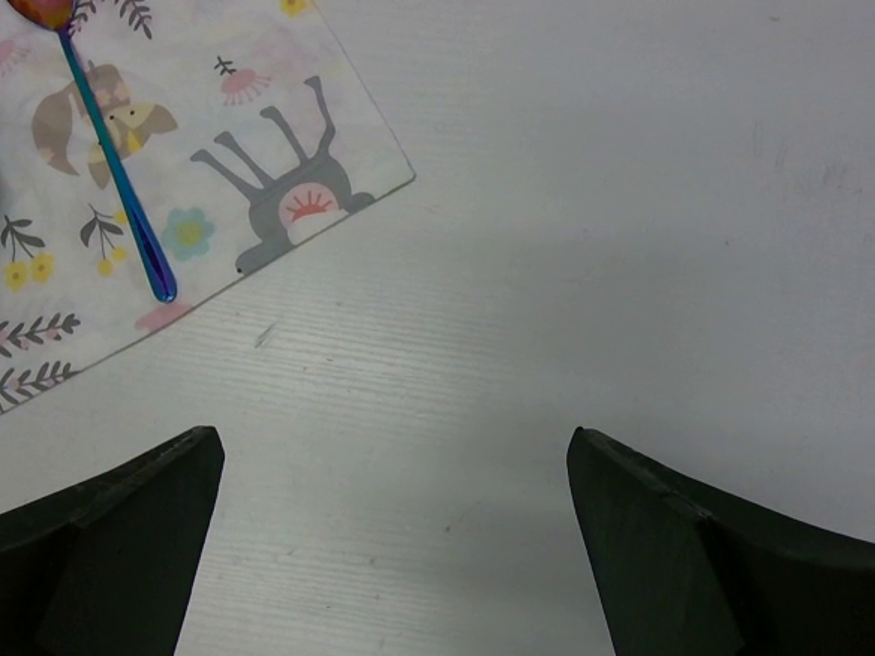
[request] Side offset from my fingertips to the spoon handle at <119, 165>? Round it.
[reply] 13 centimeters to the left
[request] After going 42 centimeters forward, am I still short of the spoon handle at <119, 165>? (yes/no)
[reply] no
